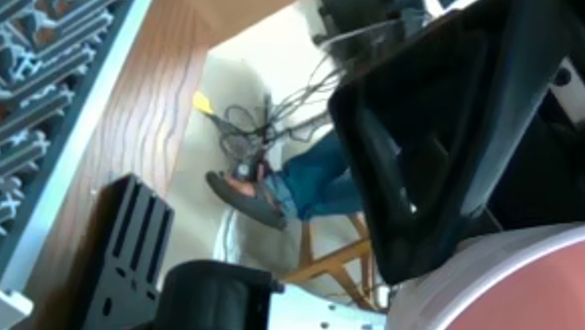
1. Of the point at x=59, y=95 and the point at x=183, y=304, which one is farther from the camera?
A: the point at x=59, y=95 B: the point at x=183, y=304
A
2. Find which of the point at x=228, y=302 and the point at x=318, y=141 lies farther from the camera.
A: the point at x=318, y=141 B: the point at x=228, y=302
A
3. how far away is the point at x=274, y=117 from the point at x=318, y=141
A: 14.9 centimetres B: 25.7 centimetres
B
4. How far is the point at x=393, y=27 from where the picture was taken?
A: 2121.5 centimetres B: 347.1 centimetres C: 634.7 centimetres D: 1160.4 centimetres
B
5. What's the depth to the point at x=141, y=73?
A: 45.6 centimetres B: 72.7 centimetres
B
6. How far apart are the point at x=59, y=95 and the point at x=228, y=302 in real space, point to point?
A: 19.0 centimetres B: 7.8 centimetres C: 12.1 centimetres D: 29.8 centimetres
A
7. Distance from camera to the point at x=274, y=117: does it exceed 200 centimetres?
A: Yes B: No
A
